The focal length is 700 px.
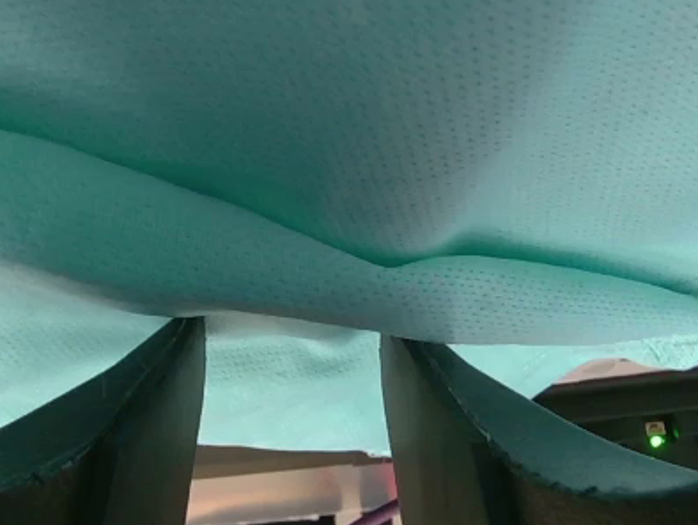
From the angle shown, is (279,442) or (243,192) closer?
(243,192)

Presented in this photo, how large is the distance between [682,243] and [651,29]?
2.29 inches

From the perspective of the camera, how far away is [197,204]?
0.105 m

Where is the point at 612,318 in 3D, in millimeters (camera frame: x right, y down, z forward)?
(51, 11, 141)

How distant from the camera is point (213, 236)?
106 mm

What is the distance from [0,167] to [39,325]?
0.186ft

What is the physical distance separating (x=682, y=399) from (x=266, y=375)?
17.8 cm

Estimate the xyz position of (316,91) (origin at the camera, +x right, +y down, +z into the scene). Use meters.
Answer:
(-0.004, -0.022, 0.089)

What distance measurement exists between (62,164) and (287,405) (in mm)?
117

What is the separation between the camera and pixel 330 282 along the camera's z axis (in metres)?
0.115

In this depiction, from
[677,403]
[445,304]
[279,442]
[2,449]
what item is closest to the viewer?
[2,449]

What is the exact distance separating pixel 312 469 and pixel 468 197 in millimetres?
266

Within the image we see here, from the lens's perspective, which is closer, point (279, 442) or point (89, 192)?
point (89, 192)

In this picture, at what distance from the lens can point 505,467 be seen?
64 mm

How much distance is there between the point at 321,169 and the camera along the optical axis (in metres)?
0.102

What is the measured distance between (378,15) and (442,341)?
65mm

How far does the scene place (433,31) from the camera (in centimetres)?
8.2

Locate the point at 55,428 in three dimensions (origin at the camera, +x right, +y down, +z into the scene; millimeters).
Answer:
(-34, 19, 79)

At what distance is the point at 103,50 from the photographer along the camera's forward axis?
8.1 cm

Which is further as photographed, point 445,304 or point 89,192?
point 445,304

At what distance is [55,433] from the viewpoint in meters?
0.077

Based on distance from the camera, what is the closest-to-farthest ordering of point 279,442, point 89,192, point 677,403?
point 89,192
point 279,442
point 677,403

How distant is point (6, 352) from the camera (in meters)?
0.146
